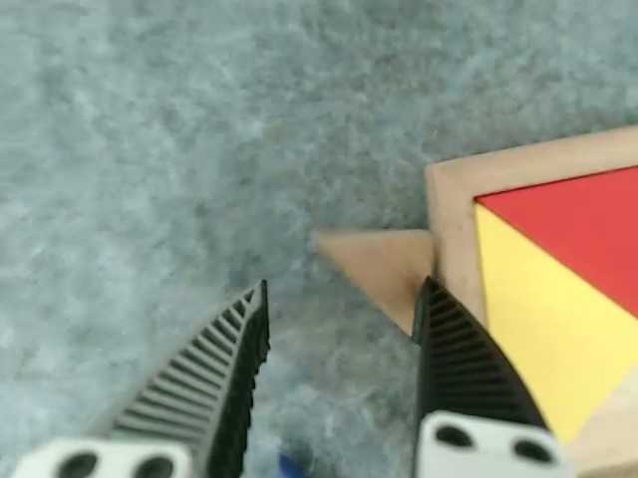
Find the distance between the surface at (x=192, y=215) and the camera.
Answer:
0.118 meters.
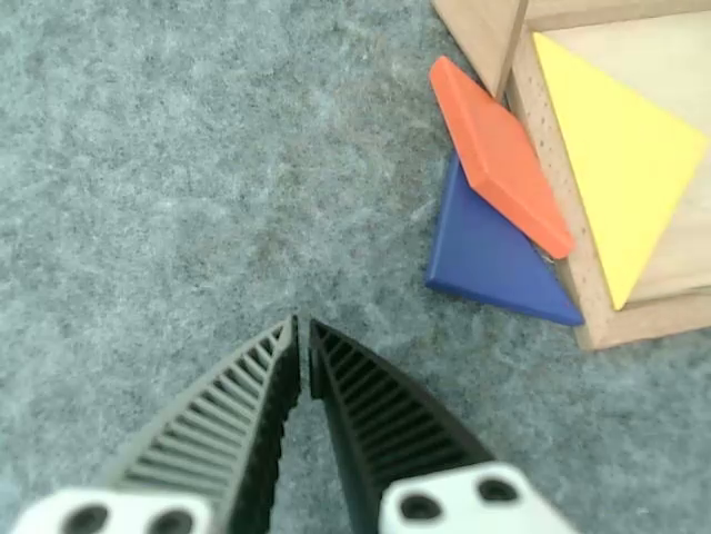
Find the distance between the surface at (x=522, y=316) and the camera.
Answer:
0.147 meters.
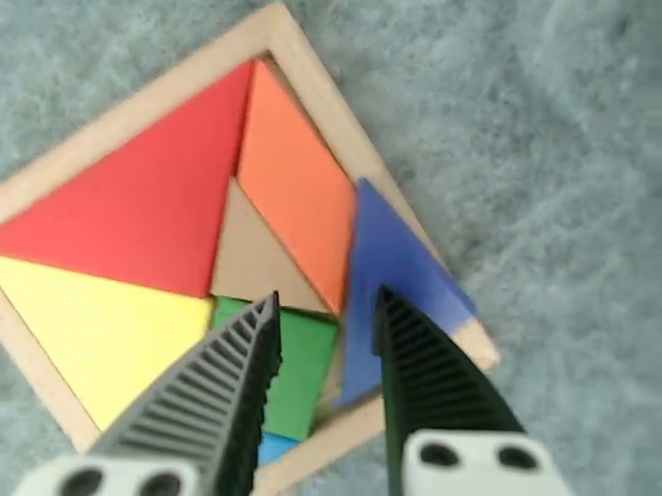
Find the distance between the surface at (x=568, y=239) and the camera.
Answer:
0.134 meters.
